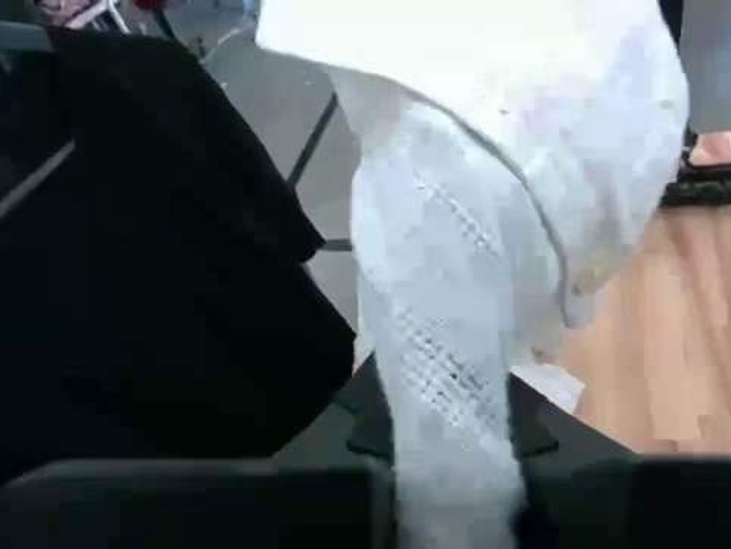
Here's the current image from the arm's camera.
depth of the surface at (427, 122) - 3 inches
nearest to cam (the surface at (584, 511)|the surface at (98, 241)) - The surface at (584, 511)
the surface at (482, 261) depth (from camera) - 3 inches
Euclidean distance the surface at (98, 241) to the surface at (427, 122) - 14 inches
